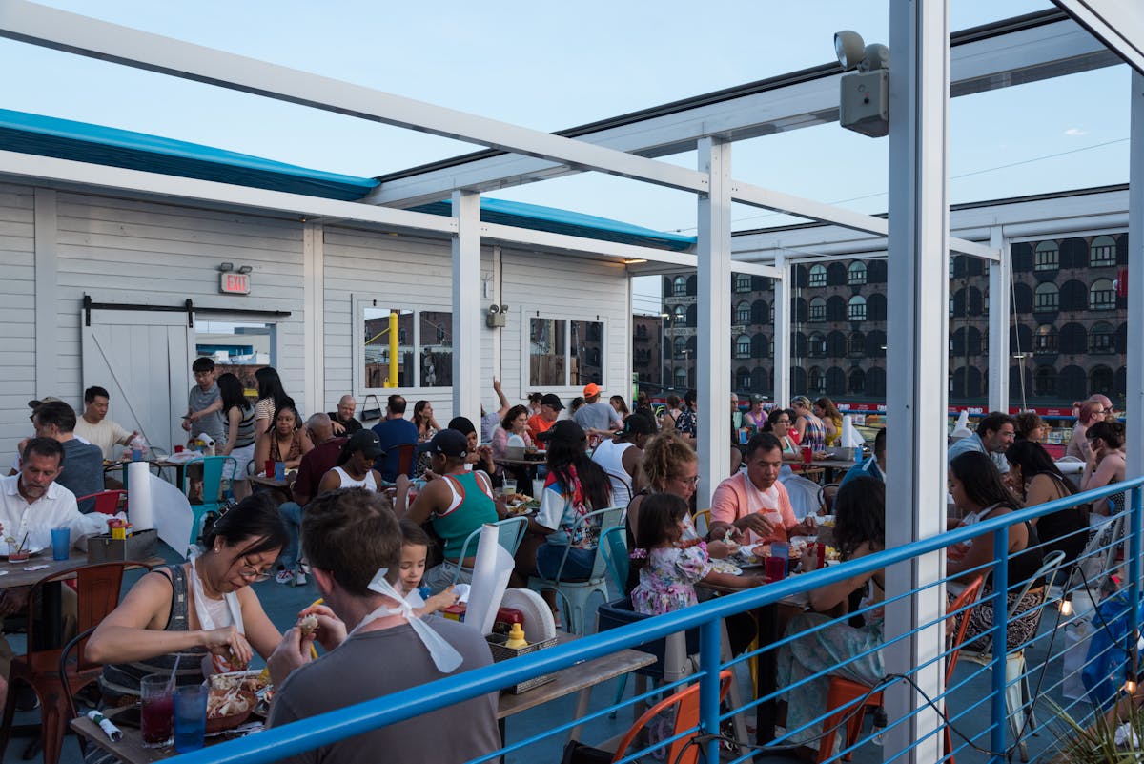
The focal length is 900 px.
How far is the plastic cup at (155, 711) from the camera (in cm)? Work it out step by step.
Edges: (157, 674), (156, 747)
True span ≈ 18.7 cm
Span in the image = √((157 - 156)² + (747 - 674)²) = 73 px
Distance from the camera = focal length × true span / span in the image = 900 × 18.7 / 73 = 230.5 cm
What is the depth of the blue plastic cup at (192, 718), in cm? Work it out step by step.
Edges: (190, 684), (190, 752)
True span ≈ 17.1 cm
Span in the image = 752 - 684 = 68 px
Distance from the camera = focal length × true span / span in the image = 900 × 17.1 / 68 = 226.3 cm
